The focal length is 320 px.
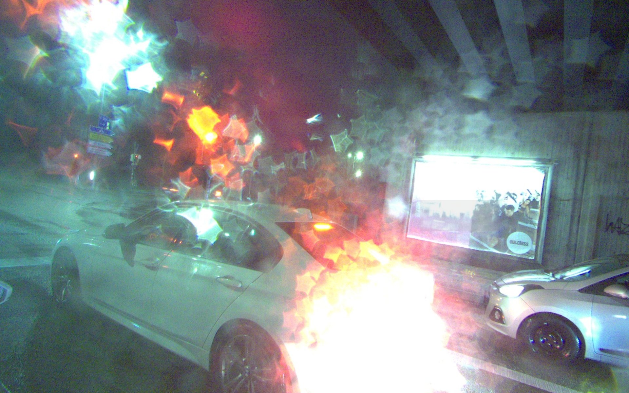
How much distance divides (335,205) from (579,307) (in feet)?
42.0

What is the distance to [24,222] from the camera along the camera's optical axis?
873 centimetres

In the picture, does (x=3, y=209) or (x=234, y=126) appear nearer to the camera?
(x=3, y=209)

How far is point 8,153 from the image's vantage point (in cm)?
4689

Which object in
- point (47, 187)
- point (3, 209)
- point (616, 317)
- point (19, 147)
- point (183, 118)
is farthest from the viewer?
point (183, 118)

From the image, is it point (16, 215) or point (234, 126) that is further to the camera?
point (234, 126)

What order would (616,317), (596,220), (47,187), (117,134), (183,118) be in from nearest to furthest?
(616,317) → (596,220) → (47,187) → (117,134) → (183,118)

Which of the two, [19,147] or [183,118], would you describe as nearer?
[19,147]

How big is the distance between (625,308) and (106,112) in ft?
97.4

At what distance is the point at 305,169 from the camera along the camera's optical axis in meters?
29.6

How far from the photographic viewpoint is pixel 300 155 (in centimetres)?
2803

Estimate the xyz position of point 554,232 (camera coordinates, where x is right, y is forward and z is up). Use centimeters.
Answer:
(663, 897, -72)

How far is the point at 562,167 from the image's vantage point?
898 cm

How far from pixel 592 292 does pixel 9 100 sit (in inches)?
2890

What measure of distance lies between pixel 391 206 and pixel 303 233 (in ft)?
29.1

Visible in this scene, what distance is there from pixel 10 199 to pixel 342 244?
16167mm

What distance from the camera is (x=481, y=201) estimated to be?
9.77 m

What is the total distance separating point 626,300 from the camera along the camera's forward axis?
11.8ft

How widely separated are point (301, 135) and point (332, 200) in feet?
45.9

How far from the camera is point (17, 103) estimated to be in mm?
52797

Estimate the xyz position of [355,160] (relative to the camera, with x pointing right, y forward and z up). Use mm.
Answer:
(4265, 35165, 4632)

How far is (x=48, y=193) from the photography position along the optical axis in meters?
17.7

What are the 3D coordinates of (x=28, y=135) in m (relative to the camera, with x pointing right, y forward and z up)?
(-44.79, 50.38, 10.47)
